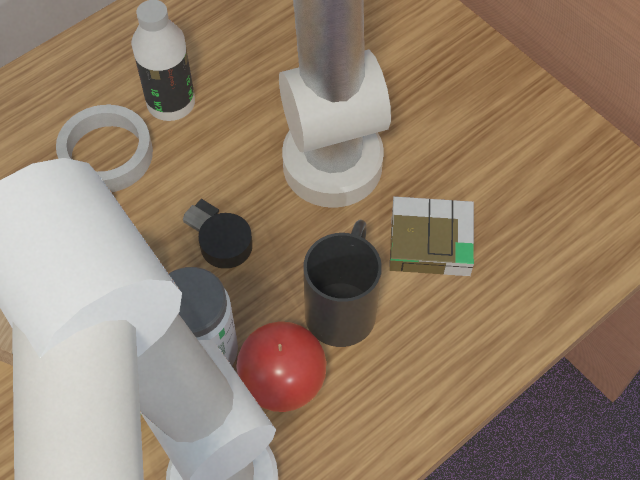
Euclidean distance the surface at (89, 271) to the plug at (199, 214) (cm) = 58.1
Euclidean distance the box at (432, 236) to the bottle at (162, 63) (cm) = 32.4
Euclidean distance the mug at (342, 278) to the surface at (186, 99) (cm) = 27.1
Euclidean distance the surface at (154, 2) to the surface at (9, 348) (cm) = 36.3
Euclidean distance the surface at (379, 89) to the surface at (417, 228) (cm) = 15.0
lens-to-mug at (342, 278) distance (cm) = 96.4
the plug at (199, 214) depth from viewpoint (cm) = 100.8
